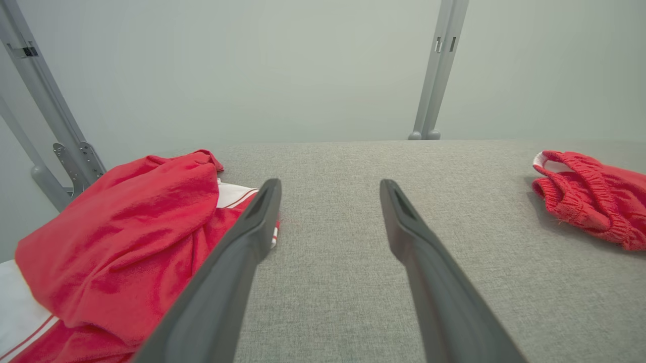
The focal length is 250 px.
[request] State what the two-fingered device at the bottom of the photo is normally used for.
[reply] It is used for grasping and holding objects.
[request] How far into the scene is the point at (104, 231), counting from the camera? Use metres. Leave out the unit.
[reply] 0.173
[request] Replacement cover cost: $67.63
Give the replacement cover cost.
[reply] $67.63
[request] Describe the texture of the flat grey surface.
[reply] Finely speckled, woven-looking texture
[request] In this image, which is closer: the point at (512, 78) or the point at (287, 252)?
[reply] point at (287, 252)
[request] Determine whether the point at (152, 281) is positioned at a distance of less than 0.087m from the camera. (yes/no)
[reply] No.
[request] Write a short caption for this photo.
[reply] A gripper reaches over a grey surface with crumpled fabric on either side.
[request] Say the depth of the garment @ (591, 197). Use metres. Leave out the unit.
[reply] 0.232
